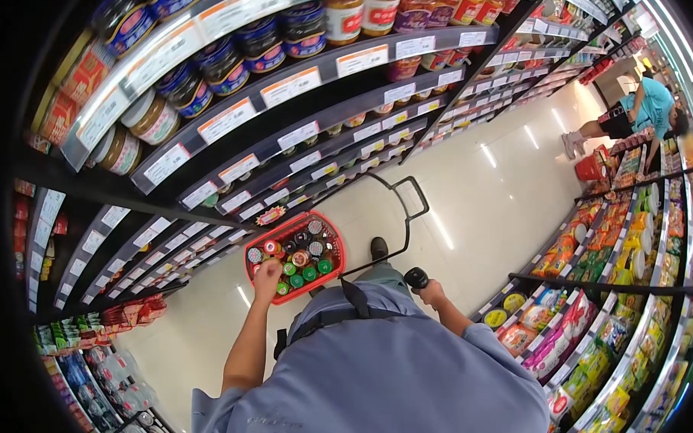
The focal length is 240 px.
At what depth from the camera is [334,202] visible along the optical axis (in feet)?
4.711

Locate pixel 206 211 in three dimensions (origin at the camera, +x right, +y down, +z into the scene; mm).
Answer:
(-412, -13, 601)

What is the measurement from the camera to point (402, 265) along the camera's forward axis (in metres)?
1.377

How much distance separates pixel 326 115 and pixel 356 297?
0.382 metres

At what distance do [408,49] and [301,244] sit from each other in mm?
970

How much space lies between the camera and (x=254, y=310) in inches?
19.37

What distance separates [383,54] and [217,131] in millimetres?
307

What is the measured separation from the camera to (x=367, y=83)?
44.8 centimetres

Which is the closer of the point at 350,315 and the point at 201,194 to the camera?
the point at 350,315

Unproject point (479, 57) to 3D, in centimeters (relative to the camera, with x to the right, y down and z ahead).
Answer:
(36.5, -45.5, 47.3)

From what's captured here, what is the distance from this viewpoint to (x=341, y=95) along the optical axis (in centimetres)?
45.1

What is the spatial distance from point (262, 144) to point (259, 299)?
14.08 inches

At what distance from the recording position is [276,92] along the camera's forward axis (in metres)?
0.319

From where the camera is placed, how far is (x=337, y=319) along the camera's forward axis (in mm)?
385

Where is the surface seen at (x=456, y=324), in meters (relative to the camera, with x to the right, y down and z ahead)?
(0.267, 0.274, 0.494)

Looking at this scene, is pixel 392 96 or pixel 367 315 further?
pixel 392 96

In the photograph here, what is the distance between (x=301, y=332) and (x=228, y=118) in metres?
0.385

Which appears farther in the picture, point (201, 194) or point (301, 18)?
point (201, 194)

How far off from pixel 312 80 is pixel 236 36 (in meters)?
0.150

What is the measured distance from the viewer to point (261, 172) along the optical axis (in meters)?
0.643

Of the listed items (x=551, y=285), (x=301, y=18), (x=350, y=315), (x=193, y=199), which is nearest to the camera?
(x=301, y=18)

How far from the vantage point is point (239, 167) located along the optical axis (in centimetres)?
48.4

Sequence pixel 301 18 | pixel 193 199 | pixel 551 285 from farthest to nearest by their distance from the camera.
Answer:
pixel 551 285 → pixel 193 199 → pixel 301 18
